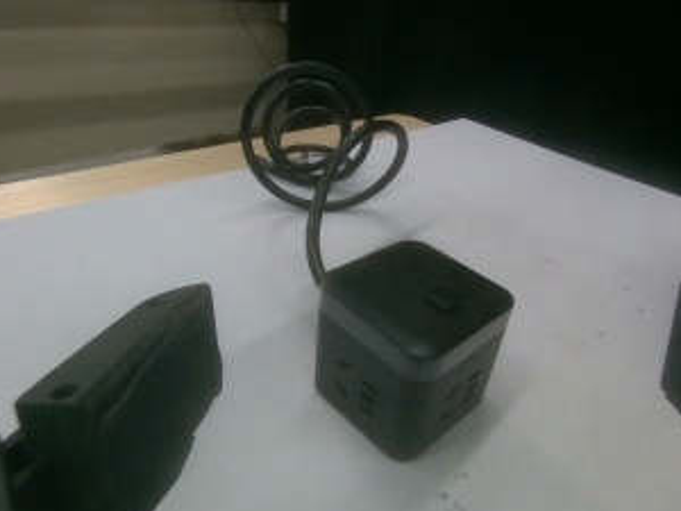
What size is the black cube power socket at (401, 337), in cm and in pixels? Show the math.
Physical span ≈ 7.7 cm
Edge pixels: (353, 422), (448, 257)
Span in the image = √((448 − 353)² + (422 − 257)²) = 190 px
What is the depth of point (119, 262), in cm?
27.3
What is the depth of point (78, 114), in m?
1.284
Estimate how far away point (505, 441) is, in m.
0.206
